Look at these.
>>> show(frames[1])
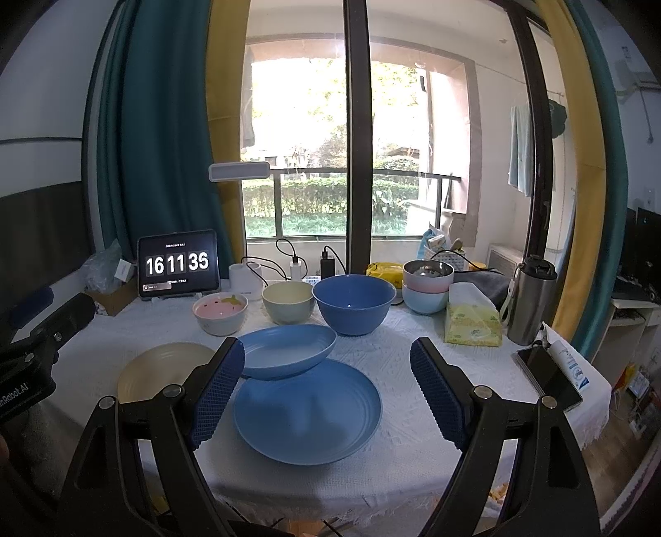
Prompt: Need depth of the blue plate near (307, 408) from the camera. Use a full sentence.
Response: The picture puts the blue plate near (307, 408) at a depth of 31cm.

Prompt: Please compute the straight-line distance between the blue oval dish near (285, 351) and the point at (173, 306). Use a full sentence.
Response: distance from the blue oval dish near (285, 351) to the point at (173, 306) is roughly 35cm

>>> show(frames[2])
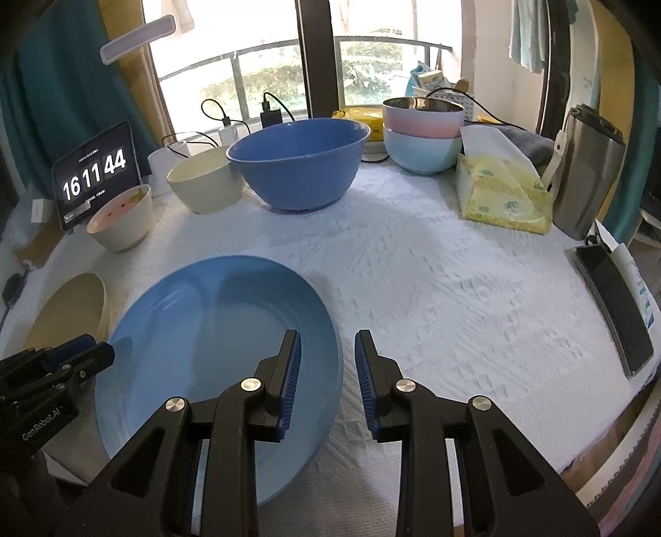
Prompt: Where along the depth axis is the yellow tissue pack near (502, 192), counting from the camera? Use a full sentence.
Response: The distance from the camera to the yellow tissue pack near (502, 192) comes out to 22cm.

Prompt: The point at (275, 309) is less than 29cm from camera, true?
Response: yep

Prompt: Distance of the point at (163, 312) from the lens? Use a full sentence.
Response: The point at (163, 312) has a depth from the camera of 18cm.

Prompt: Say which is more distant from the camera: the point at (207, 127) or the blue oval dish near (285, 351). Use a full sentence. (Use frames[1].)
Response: Ranking the point at (207, 127) and the blue oval dish near (285, 351) by depth, the farther comes out as the point at (207, 127).

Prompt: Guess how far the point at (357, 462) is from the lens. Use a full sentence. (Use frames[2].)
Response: The camera sees the point at (357, 462) at a depth of 12cm.

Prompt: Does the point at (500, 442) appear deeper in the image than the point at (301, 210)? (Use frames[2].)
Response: nope

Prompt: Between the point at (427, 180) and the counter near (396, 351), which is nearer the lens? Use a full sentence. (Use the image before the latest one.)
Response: In the depth comparison of the counter near (396, 351) and the point at (427, 180), the closer one is the counter near (396, 351).

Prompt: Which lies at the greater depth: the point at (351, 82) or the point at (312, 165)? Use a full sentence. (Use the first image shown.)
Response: Between the point at (351, 82) and the point at (312, 165), the greater distance from the camera belongs to the point at (312, 165).

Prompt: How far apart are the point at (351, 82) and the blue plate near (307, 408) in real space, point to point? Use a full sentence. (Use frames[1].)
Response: The distance separating the point at (351, 82) and the blue plate near (307, 408) is roughly 84cm.

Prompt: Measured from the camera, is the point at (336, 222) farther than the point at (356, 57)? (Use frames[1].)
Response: yep

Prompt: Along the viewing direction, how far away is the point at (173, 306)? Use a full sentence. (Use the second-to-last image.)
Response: The camera is separated from the point at (173, 306) by 57cm.

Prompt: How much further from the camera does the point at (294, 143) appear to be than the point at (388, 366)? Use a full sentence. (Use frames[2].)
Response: The camera's distance to the point at (294, 143) is greater than its distance to the point at (388, 366) by 23cm.

